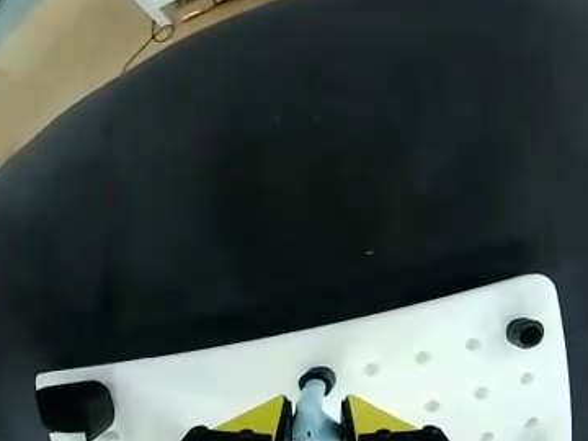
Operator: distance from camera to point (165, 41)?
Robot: 129.9 cm
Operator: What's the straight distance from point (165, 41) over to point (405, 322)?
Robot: 157.0 cm
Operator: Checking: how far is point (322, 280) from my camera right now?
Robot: 13.7 cm
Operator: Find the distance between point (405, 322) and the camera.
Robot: 11.8 cm
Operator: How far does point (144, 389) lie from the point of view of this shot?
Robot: 14.3 cm
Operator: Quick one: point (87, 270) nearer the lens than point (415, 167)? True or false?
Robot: False
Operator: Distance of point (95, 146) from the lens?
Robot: 19.8 cm
